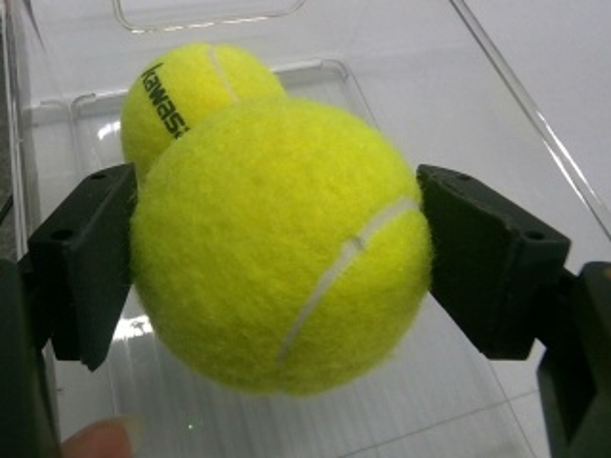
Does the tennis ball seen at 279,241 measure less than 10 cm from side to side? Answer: Yep
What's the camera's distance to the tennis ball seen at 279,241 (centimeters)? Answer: 7.9
